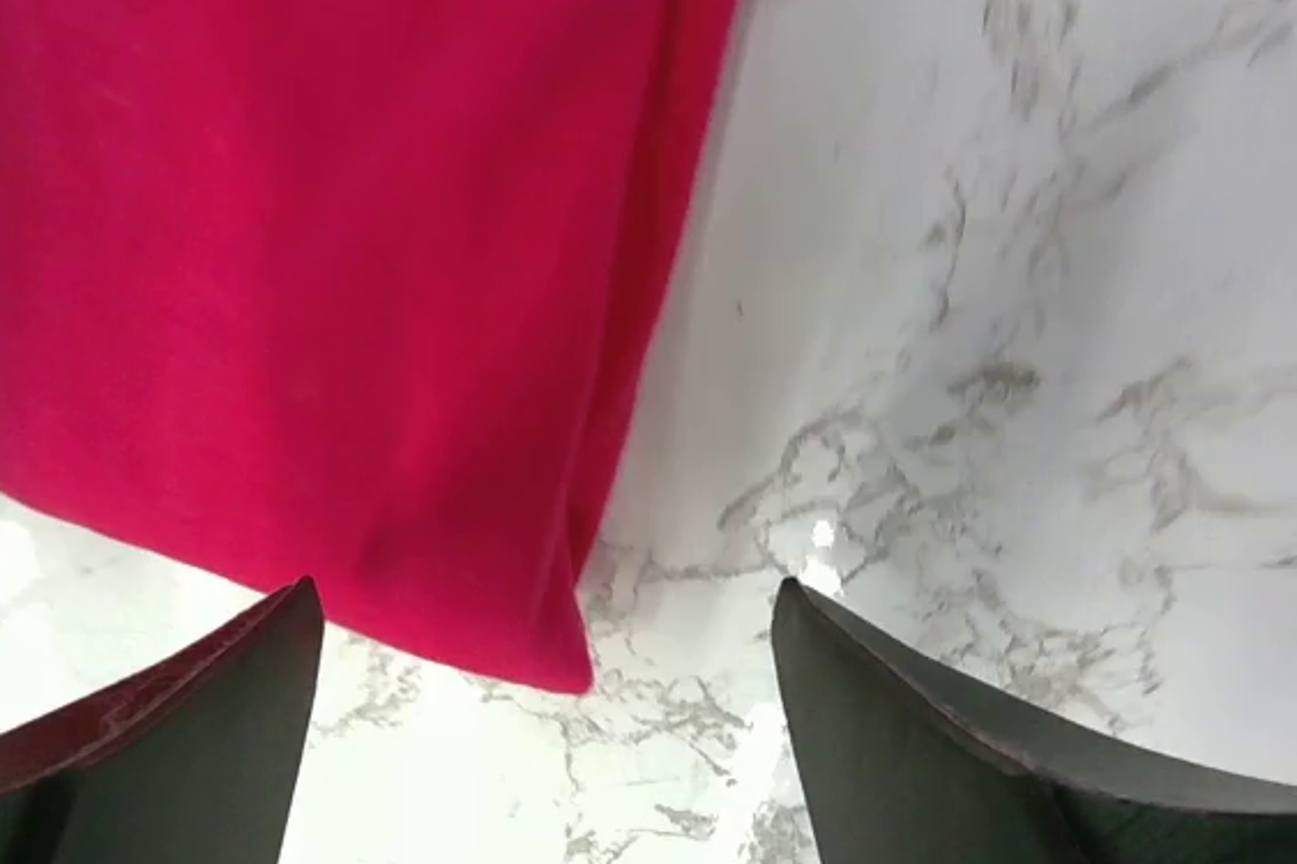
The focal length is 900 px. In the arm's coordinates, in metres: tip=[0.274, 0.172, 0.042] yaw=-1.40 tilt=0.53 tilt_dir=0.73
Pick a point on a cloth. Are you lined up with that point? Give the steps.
Cloth: pixel (254, 245)
Where the gripper would land: (566, 570)
Offset right in the image ≈ -0.056 m
Offset up in the image ≈ 0.054 m
Image right, in the arm's axes = (cos(yaw), sin(yaw)) = (cos(-1.40), sin(-1.40)) = (0.170, -0.985)
Image up, in the arm's axes = (-sin(yaw), cos(yaw)) = (0.985, 0.170)
Move = offset right * image right + offset up * image up = -0.056 * (0.170, -0.985) + 0.054 * (0.985, 0.170) = (0.044, 0.064) m
New position = tip + move = (0.274, 0.172) + (0.044, 0.064) = (0.318, 0.236) m
Length of the move = sqrt(0.044^2 + 0.064^2) = 0.078 m
Lined up (within 0.02 m)? 0.078 >= 0.02, so no
